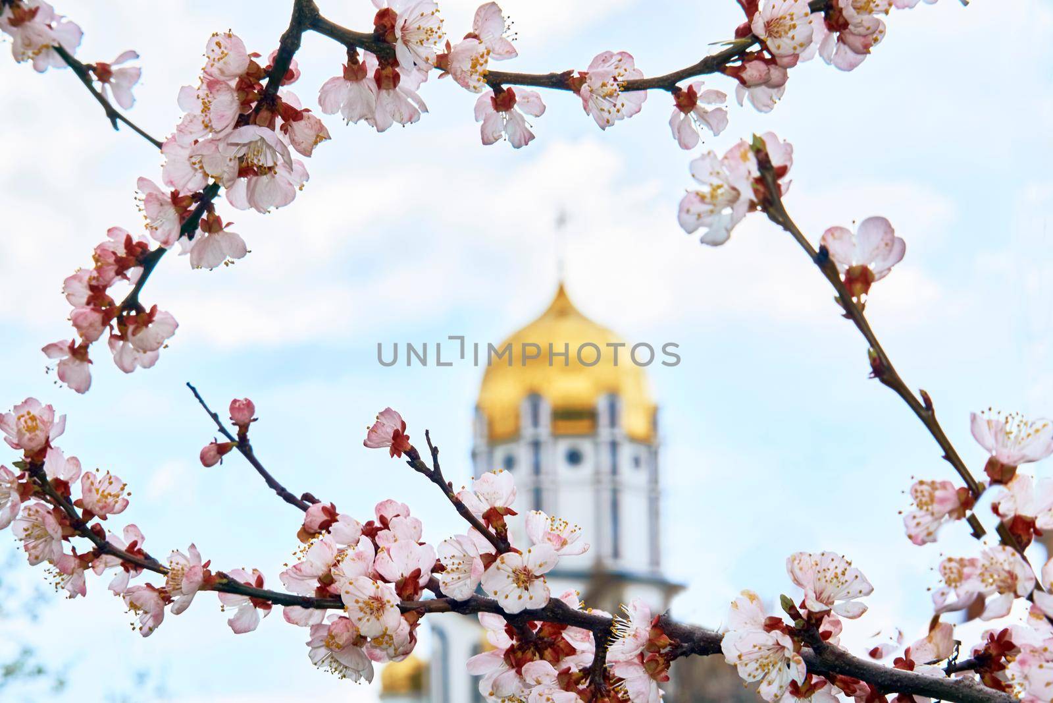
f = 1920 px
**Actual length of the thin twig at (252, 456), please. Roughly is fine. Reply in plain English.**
7 centimetres or so.

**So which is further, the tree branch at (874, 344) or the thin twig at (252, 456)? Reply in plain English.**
The farther one is the thin twig.

